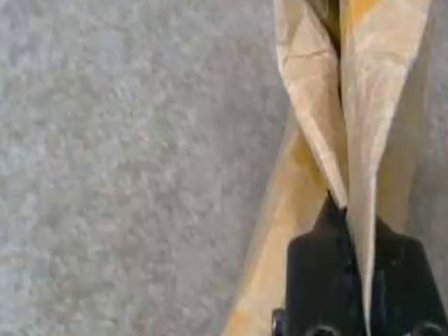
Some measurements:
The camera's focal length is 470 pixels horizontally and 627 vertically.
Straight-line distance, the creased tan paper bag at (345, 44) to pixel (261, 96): 10.3 centimetres.
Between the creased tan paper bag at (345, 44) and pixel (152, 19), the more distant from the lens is pixel (152, 19).
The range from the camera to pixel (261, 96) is 23.4 centimetres.
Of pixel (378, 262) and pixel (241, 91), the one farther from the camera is pixel (241, 91).
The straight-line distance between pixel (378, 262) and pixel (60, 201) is 16.1 centimetres.
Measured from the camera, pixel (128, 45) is 26.6 centimetres away.
